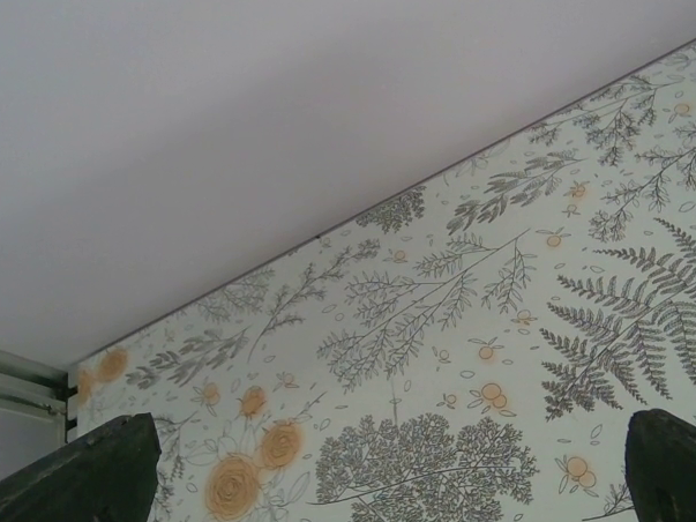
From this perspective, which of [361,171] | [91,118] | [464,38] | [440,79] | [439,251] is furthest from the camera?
[361,171]

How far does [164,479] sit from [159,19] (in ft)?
0.947

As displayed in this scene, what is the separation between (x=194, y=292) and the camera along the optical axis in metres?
0.429

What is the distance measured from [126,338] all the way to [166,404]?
3.16 inches

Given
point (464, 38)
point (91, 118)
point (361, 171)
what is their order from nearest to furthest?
point (91, 118) → point (464, 38) → point (361, 171)

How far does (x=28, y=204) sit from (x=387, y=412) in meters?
0.257

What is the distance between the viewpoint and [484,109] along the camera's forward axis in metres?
0.363

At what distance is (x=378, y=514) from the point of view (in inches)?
11.22

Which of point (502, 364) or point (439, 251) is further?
point (439, 251)

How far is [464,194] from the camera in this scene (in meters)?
0.367

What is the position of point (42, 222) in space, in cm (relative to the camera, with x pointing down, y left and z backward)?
(-2.5, 19.7, -33.4)

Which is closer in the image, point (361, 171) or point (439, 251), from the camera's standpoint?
point (439, 251)

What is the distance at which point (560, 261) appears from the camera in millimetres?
314

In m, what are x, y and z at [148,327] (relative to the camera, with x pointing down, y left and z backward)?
(0.056, 0.167, -0.430)

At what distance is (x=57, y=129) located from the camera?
28.6 cm

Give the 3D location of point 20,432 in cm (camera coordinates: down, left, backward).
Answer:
(13.8, 26.3, -41.6)

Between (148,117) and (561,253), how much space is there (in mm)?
268

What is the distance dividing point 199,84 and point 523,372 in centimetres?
25.2

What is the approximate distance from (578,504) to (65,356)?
1.363 ft

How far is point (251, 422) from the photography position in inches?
13.59

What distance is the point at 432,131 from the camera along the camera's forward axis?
365mm

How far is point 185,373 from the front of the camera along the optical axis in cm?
38.6

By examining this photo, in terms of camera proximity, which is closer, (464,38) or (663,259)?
(663,259)
